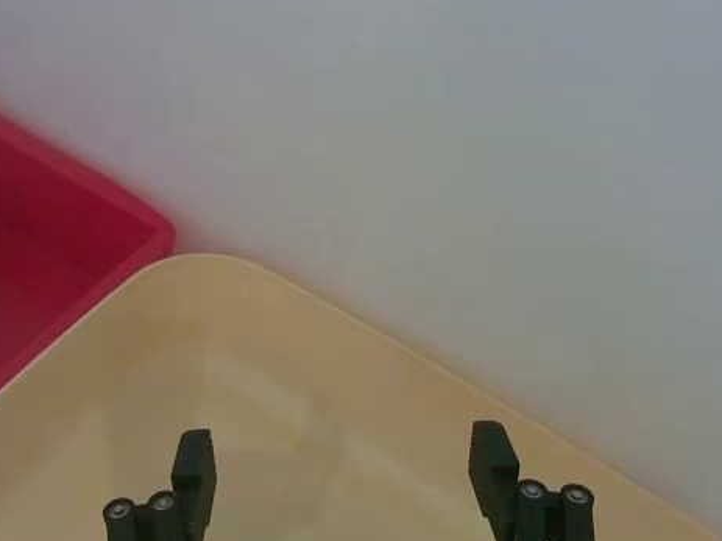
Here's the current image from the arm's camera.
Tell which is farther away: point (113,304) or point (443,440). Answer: point (443,440)
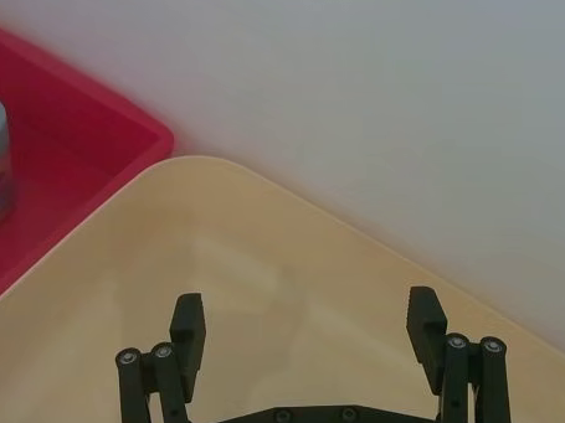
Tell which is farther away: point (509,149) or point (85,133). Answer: point (85,133)
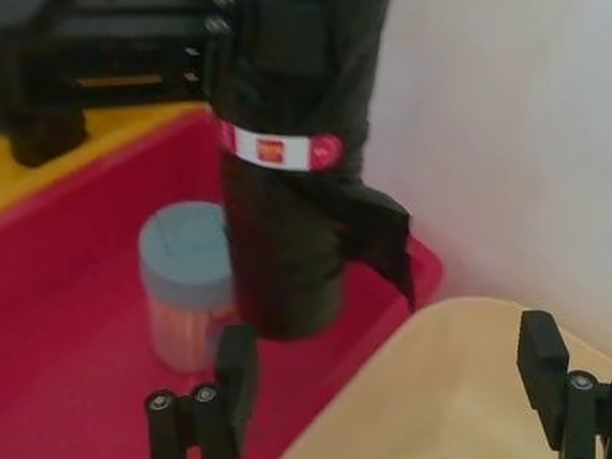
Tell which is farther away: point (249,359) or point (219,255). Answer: point (219,255)
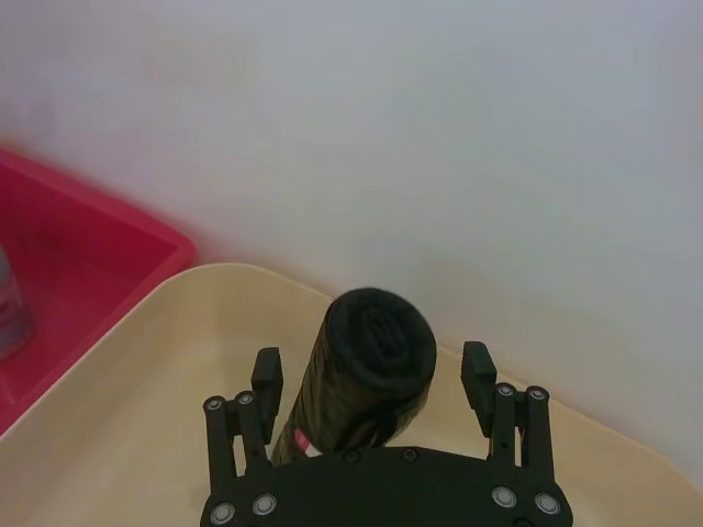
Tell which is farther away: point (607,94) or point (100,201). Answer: point (100,201)
